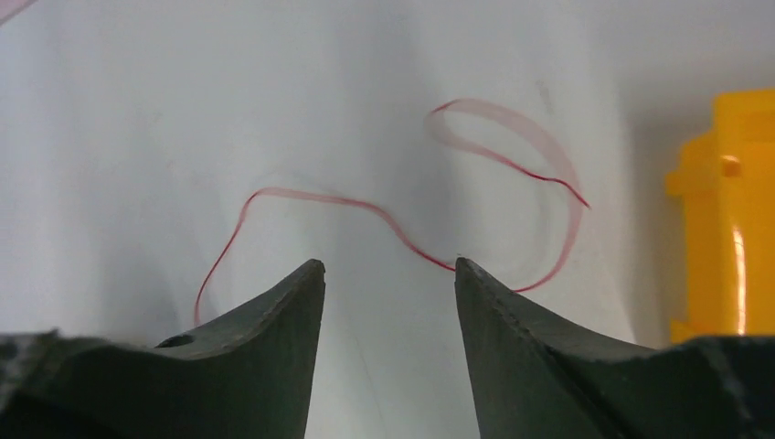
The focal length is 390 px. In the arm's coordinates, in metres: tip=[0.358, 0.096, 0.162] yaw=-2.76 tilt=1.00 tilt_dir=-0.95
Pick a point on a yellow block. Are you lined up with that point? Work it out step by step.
Yellow block: at (722, 180)
Where the gripper would land if lowered straight down: (461, 258)
Error right in the picture ≈ 0.132 m
Error up in the picture ≈ 0.037 m
Picture right, in the arm's axes = (cos(yaw), sin(yaw)) = (cos(-2.76), sin(-2.76)) = (-0.928, -0.372)
Picture up, in the arm's axes = (-sin(yaw), cos(yaw)) = (0.372, -0.928)
Move = error right × picture right + error up × picture up = 0.132 × (-0.928, -0.372) + 0.037 × (0.372, -0.928) = (-0.109, -0.083) m
Goal = tip + move = (0.358, 0.096) + (-0.109, -0.083) = (0.249, 0.013) m
Distance to move = √((-0.109)² + (-0.083)²) = 0.137 m
Lined up (within 0.02 m)? 0.137 ≥ 0.02, so no
